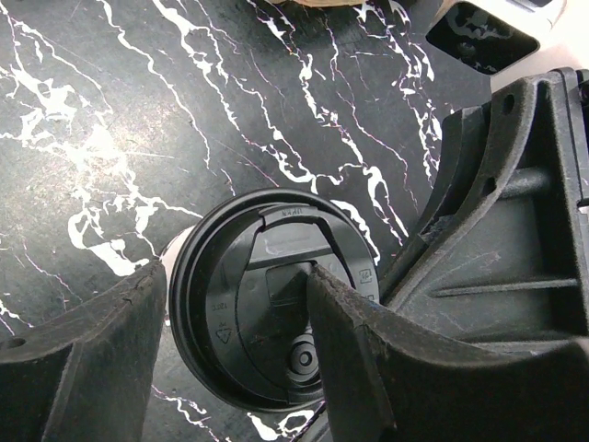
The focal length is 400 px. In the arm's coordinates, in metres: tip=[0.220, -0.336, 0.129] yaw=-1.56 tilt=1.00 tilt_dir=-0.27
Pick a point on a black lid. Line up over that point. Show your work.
Black lid: at (276, 232)
Spot straight below the gripper: (234, 272)
Error right in the image: about 0.011 m
Error up in the image: about 0.015 m
Image right, in the arm's axes = (cos(yaw), sin(yaw)) = (cos(-1.56), sin(-1.56)) = (0.011, -1.000)
Image up, in the arm's axes = (-sin(yaw), cos(yaw)) = (1.000, 0.011)
Move = error right * image right + error up * image up = 0.011 * (0.011, -1.000) + 0.015 * (1.000, 0.011) = (0.015, -0.011) m
Target = tip + move = (0.220, -0.336) + (0.015, -0.011) = (0.235, -0.347) m
Length of the move = sqrt(0.015^2 + (-0.011)^2) = 0.019 m
Lined up to begin with (within 0.02 m)? 0.019 < 0.02, so yes
